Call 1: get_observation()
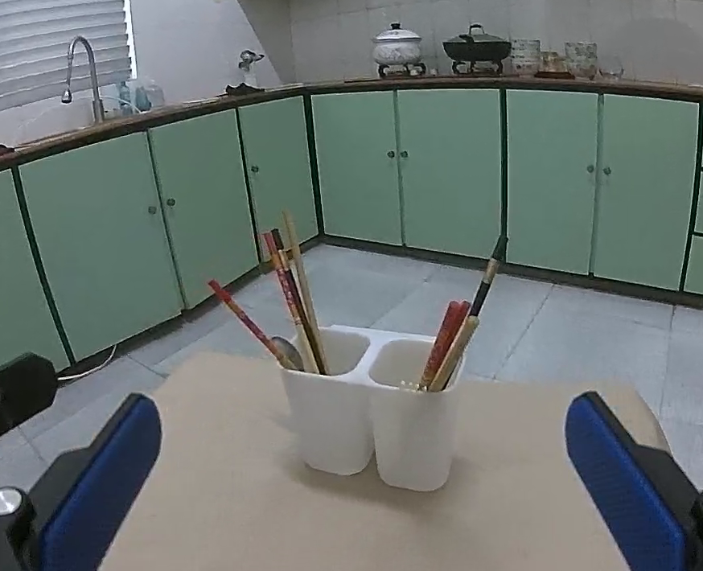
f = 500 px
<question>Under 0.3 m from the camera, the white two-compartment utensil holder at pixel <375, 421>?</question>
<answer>No.</answer>
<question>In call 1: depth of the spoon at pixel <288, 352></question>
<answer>~0.43 m.</answer>
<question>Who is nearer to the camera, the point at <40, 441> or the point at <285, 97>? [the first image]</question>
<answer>The point at <40, 441>.</answer>
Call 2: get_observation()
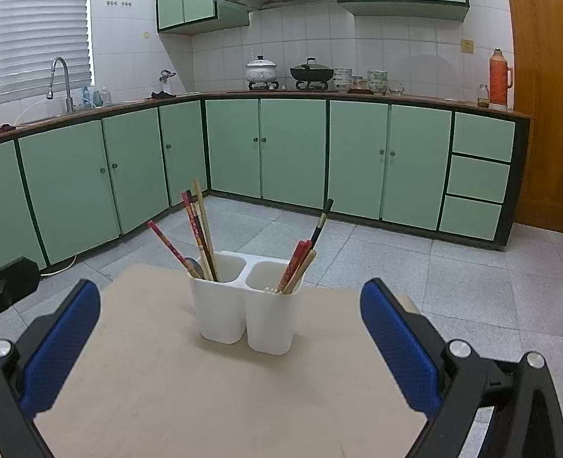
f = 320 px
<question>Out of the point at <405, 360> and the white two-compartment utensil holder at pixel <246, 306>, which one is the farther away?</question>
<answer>The white two-compartment utensil holder at pixel <246, 306>.</answer>
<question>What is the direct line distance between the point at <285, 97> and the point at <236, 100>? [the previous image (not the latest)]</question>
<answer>~0.29 m.</answer>
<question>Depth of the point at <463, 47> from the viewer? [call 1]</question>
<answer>~1.82 m.</answer>
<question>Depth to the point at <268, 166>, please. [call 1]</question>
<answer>~2.06 m.</answer>
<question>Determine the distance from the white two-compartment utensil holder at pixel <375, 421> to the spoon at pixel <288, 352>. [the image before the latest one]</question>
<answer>~0.10 m.</answer>
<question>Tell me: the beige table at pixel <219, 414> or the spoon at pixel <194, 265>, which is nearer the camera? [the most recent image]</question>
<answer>The beige table.</answer>
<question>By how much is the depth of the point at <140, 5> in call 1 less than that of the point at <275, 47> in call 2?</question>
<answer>0.32 m.</answer>
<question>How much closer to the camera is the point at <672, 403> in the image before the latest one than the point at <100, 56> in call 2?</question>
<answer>0.63 m.</answer>
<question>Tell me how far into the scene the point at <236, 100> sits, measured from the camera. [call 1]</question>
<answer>~1.85 m.</answer>
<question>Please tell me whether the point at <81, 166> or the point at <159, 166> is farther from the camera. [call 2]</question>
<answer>The point at <159, 166>.</answer>
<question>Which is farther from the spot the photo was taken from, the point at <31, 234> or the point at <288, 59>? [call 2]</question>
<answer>The point at <288, 59>.</answer>
